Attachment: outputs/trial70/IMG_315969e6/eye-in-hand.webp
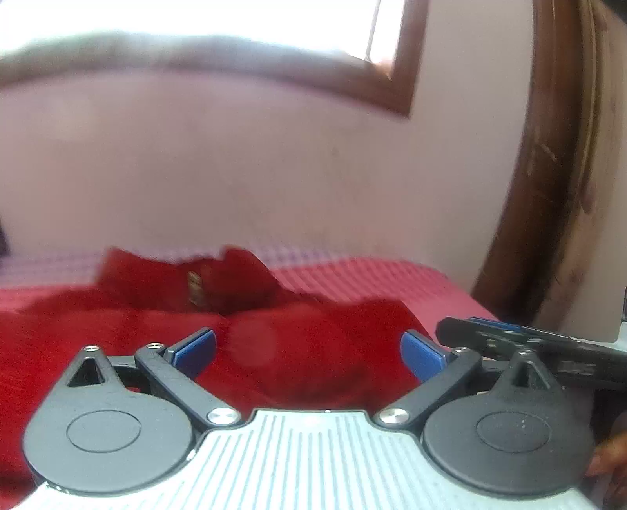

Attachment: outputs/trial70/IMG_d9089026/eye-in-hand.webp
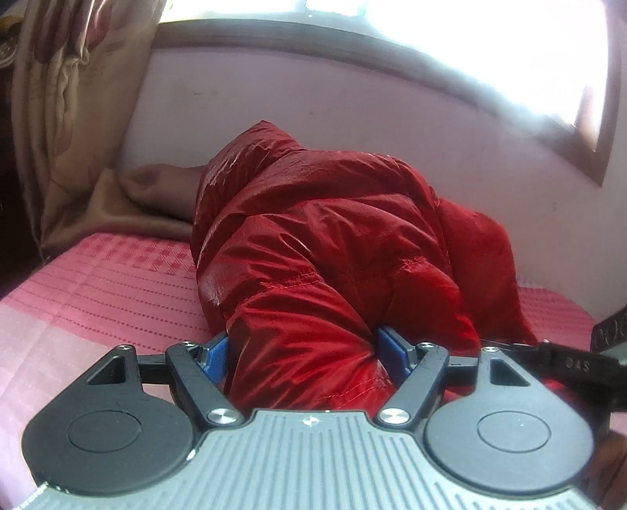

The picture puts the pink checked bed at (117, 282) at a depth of 32 centimeters.
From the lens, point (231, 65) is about 47 centimeters away.
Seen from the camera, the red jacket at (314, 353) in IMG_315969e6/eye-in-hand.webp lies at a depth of 24 centimeters.
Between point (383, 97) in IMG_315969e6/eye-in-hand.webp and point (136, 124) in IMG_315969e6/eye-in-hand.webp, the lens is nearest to point (136, 124) in IMG_315969e6/eye-in-hand.webp.
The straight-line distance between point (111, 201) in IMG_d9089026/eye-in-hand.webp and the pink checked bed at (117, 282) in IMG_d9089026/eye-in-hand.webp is 22 centimeters.
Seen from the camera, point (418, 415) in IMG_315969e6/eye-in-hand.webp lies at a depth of 6 centimeters.
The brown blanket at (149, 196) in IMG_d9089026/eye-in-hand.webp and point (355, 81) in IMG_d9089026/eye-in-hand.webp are 43 centimeters apart.
